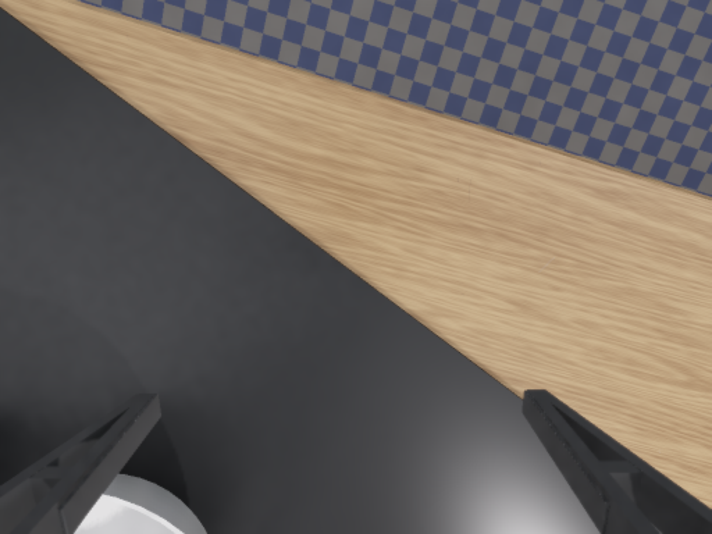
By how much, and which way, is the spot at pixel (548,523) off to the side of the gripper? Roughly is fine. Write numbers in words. Right by one hundred twenty-five millimetres
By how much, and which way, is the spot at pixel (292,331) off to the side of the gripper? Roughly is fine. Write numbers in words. Left by thirty millimetres
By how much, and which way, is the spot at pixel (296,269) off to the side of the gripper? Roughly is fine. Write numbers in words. Left by twenty-seven millimetres
